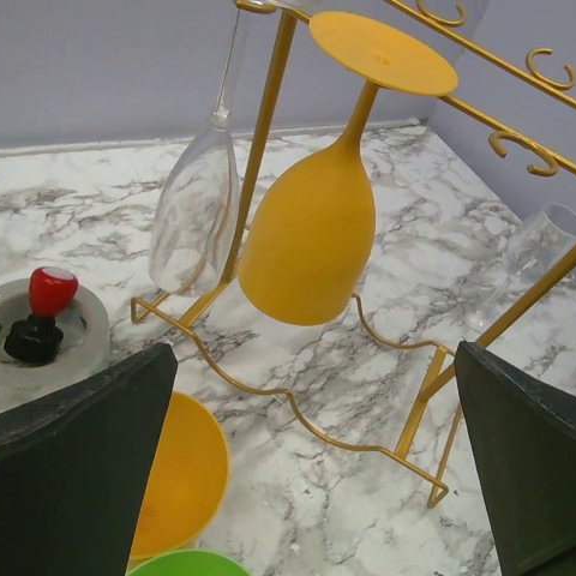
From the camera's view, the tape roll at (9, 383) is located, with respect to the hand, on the left.
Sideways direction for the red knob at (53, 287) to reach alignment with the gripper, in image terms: right.
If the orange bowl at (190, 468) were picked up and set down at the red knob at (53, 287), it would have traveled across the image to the left.
